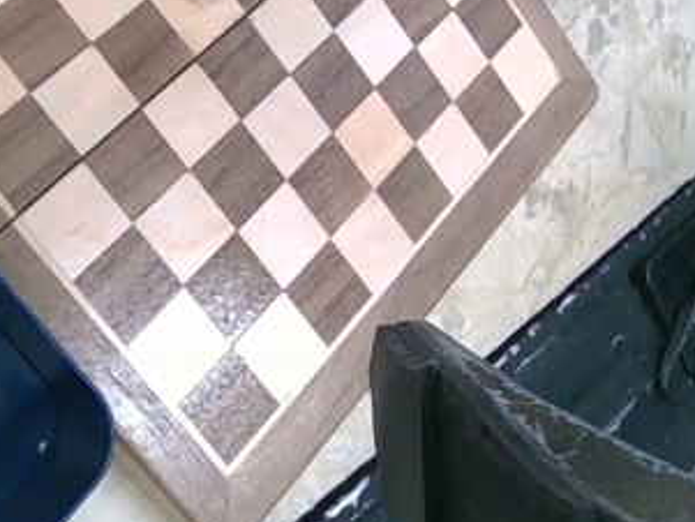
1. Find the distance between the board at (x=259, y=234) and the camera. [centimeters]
37.7
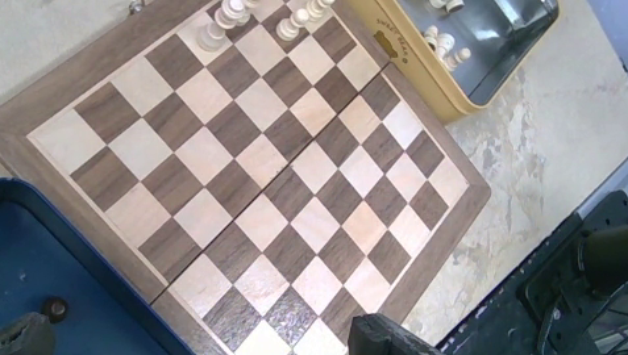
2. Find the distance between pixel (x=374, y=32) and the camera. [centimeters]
47.8
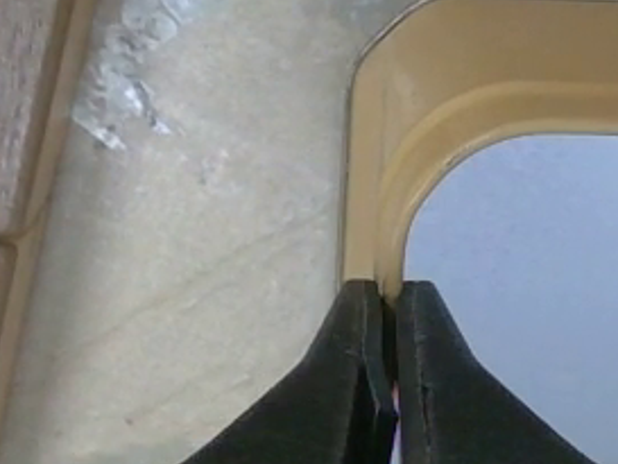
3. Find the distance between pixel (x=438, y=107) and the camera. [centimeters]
13.2
